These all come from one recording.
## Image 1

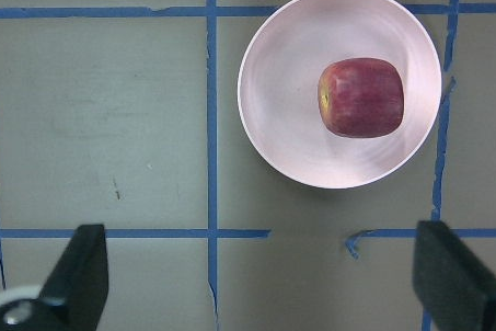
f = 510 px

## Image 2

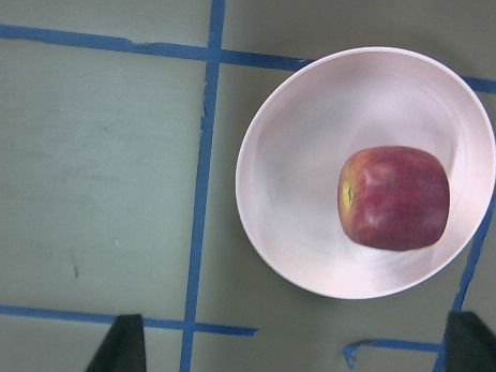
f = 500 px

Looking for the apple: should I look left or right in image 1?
Right.

